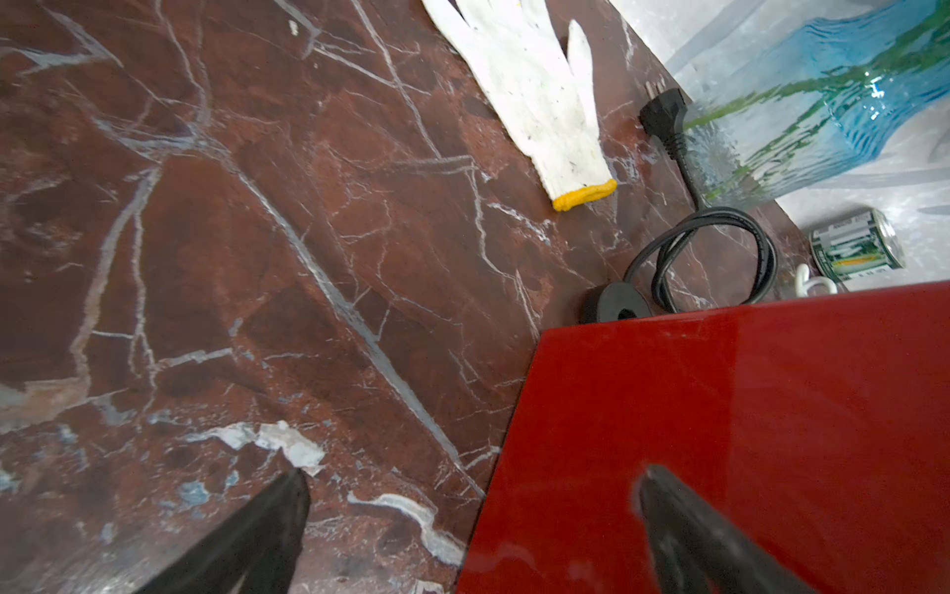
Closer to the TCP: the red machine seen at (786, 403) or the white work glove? The red machine.
